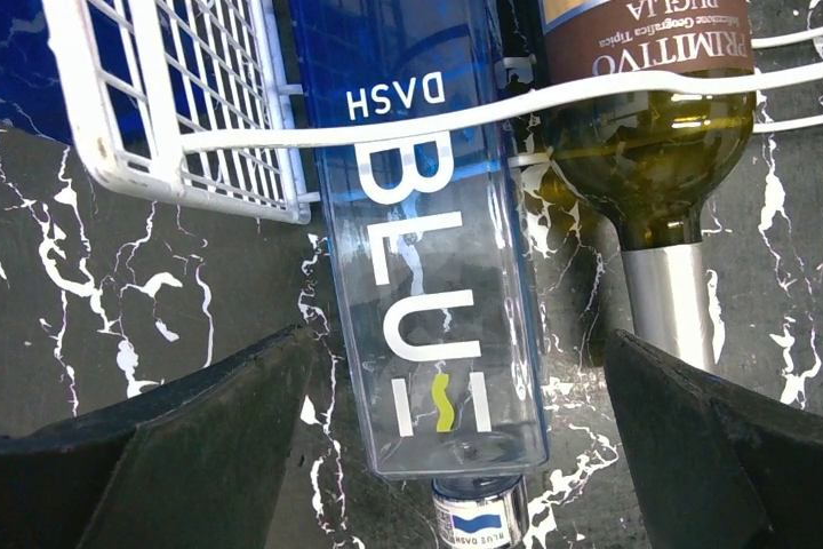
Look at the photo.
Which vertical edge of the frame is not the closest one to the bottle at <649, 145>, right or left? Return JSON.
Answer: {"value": "left"}
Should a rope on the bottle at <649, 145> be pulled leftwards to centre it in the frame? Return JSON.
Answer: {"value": "yes"}
